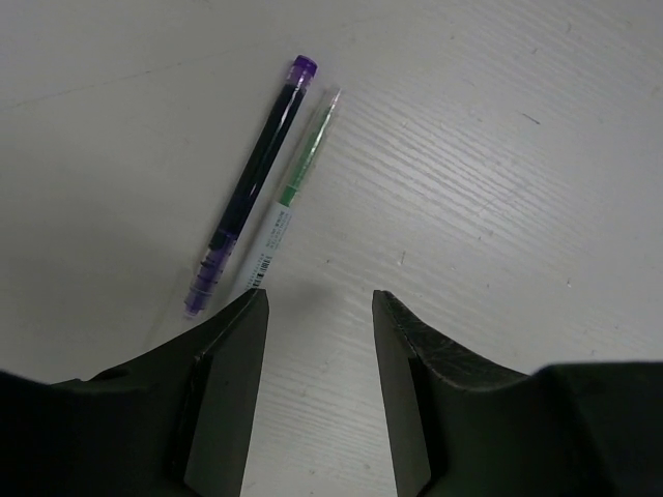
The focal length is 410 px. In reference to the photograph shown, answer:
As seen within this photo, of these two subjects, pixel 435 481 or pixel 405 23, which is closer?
pixel 435 481

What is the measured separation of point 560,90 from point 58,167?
0.718ft

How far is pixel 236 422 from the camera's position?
10.5 cm

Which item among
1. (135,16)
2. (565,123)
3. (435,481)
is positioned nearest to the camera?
(435,481)

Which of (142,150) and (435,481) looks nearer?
(435,481)

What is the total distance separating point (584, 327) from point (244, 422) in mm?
178

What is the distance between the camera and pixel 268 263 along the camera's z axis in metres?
0.17

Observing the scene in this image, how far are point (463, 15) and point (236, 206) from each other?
0.421 ft

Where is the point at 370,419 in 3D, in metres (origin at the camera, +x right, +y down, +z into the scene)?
(0.017, 0.079, 0.192)

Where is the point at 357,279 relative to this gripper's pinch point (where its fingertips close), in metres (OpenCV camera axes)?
(0.016, -0.005, 0.032)

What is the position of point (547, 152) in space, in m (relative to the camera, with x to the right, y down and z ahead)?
(0.100, -0.048, 0.189)

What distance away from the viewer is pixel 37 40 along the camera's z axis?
15.0cm

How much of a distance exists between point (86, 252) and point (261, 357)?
86 mm

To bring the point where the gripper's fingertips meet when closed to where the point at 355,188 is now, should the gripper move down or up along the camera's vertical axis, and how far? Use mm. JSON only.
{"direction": "up", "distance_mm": 45}

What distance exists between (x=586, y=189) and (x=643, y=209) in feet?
0.11

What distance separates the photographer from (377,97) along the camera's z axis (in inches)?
6.81

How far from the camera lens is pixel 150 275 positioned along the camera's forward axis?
0.17 meters

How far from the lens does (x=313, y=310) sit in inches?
7.10

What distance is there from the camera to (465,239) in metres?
0.19

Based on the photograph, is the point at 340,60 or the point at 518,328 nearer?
the point at 340,60

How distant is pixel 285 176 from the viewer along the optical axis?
0.17m

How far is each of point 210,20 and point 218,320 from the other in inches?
4.80

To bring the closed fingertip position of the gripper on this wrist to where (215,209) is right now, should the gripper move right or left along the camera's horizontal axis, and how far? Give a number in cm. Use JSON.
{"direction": "left", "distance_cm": 4.3}

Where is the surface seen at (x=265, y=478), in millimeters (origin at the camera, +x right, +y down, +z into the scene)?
(-32, 105, 187)

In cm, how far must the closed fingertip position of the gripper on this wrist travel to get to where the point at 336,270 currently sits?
3.2

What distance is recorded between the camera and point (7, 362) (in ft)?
0.53

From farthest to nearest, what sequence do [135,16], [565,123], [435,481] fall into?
[565,123]
[135,16]
[435,481]
